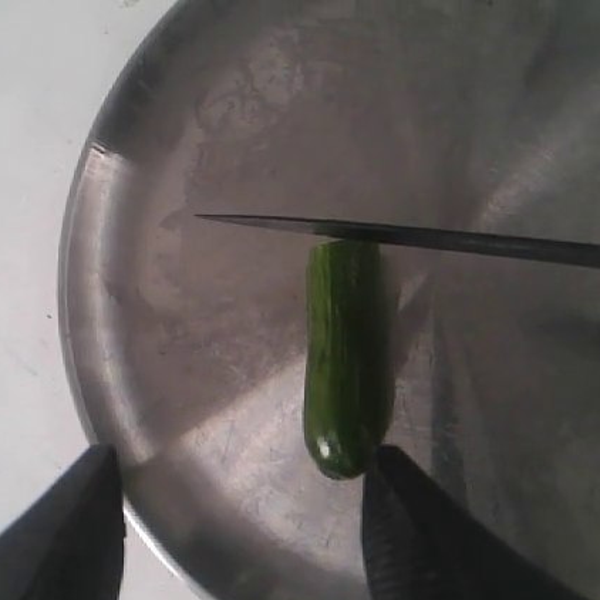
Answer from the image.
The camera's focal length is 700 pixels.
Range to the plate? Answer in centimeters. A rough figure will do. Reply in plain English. Roughly 23 centimeters from the viewpoint.
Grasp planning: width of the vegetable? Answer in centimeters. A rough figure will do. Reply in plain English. roughly 3 centimeters
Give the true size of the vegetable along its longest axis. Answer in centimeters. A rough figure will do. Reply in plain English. Approximately 7 centimeters.
